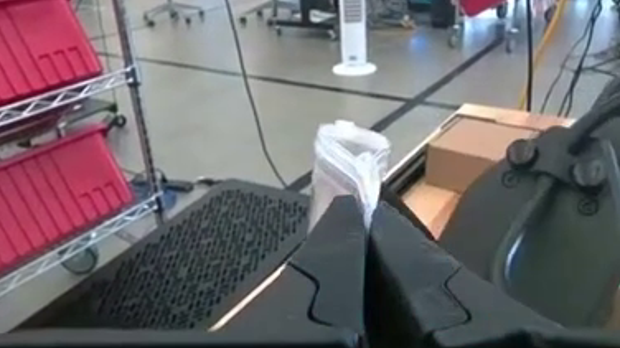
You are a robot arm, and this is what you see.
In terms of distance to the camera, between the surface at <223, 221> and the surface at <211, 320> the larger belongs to the surface at <223, 221>.
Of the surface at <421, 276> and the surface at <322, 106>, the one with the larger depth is the surface at <322, 106>.
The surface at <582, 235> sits 0.186 metres from the camera.
